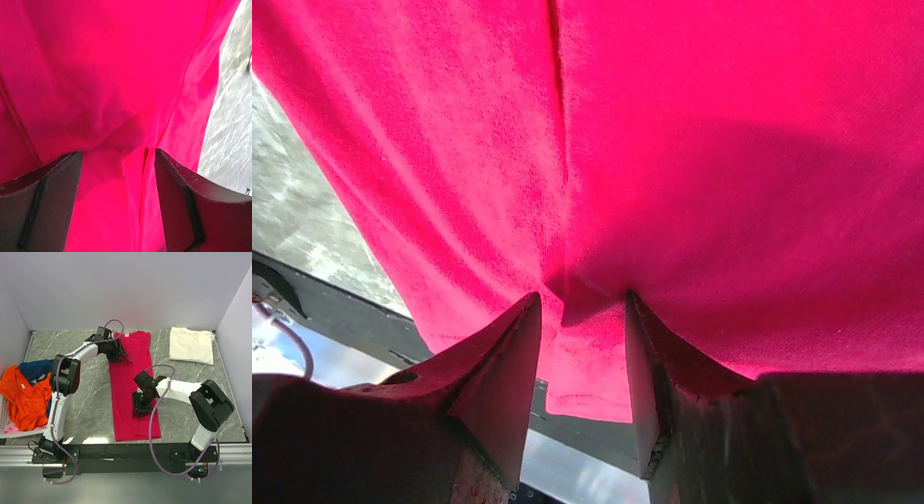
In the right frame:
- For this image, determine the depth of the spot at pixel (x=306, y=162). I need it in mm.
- About 171 millimeters.
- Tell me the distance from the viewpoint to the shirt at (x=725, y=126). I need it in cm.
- Maybe 9.4 centimeters.
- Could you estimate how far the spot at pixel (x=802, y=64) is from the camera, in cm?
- I'd estimate 7.7 centimeters.
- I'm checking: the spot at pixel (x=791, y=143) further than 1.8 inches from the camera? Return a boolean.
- true
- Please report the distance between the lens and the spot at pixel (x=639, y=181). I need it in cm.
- 11.0 centimeters.
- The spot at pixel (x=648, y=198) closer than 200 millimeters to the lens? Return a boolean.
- true
